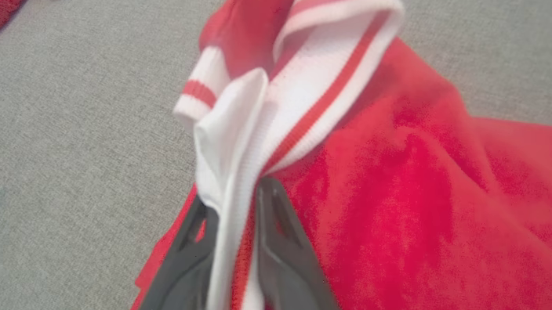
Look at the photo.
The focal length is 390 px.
Question: Estimate how far from the lens the spot at (156, 238) is. In inches, please. A rough figure will do.
Answer: 7 inches

Question: Measure how far the spot at (124, 205) and the spot at (488, 59) are from each other. In inches, please. A rough figure will do.
Answer: 7 inches

Question: Looking at this photo, what's the depth of the spot at (83, 187) (inches)? A rough figure will do.
Answer: 8 inches

Question: i need the depth for the spot at (124, 205)
In inches, please. A rough figure will do.
Answer: 7 inches

Question: What depth does the camera see the spot at (464, 71) at (inches)? A rough figure will do.
Answer: 6 inches

Question: If I'm looking through this camera, how far away is the spot at (179, 61) (inches)? A rough figure will do.
Answer: 9 inches

Question: Tell me the distance from the viewpoint to the spot at (488, 59). In inches, please. A rough figure will do.
Answer: 6 inches

